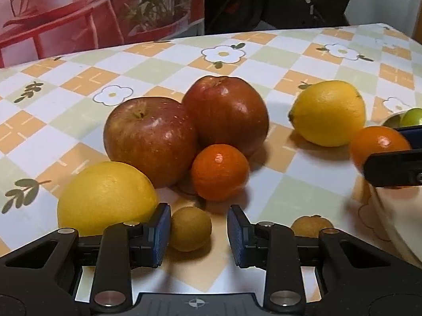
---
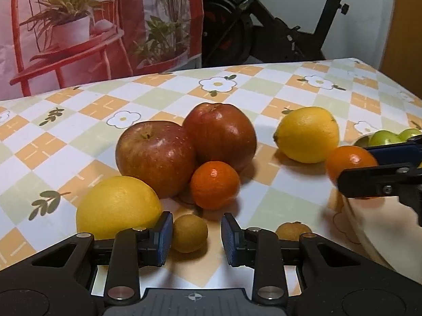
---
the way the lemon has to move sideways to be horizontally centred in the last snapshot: right.
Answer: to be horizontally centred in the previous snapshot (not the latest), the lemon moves right.
